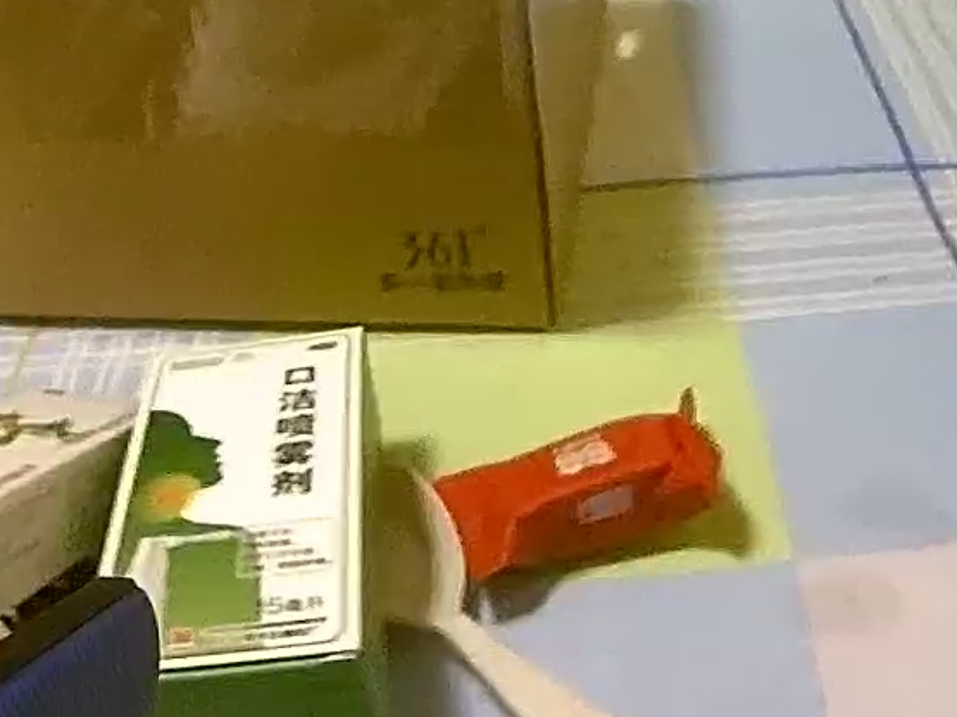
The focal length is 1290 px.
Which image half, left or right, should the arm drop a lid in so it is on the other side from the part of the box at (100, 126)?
right
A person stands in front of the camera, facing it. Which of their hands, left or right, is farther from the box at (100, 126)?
left
